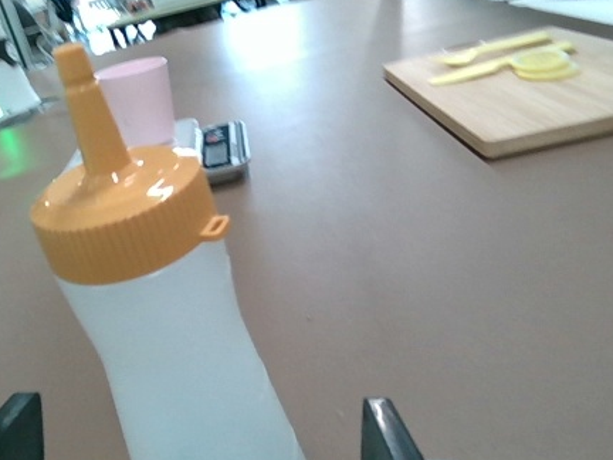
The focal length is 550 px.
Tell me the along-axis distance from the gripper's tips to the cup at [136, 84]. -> Approximately 40.0 centimetres
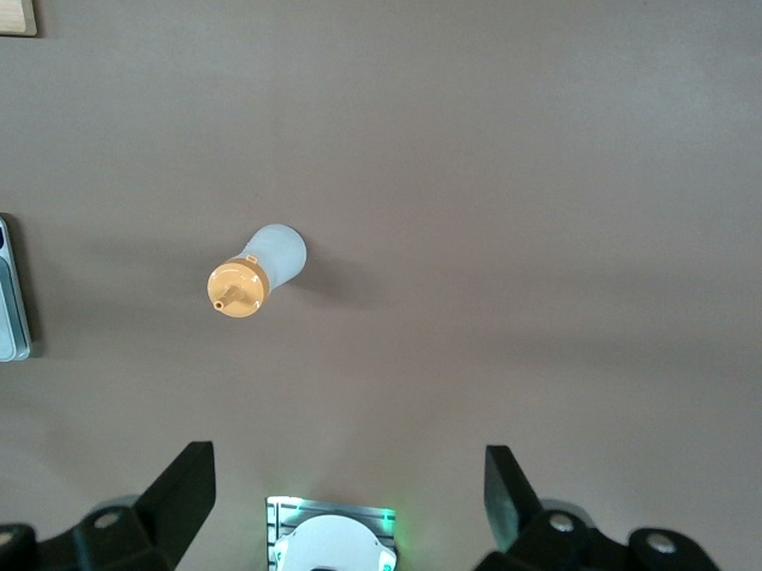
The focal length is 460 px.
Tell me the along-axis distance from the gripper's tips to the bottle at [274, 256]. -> Approximately 32.5 centimetres
